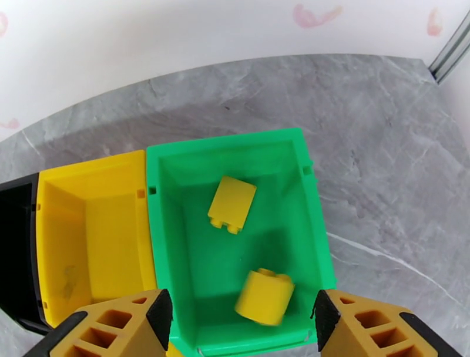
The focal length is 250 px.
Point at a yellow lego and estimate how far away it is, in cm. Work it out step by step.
Position in the image: (234, 196)
Opposite edges: (224, 224), (239, 180)
Size in pixels = √((239 - 224)² + (224 - 180)²) = 46 px
Real size ≈ 4.0 cm
Distance from the camera = focal length × real size / size in pixels = 250 × 4.0 / 46 = 21.7 cm
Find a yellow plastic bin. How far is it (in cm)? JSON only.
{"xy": [95, 258], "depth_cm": 22.2}
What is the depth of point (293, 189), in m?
0.196
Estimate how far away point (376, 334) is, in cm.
5.5
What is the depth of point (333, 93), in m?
0.286
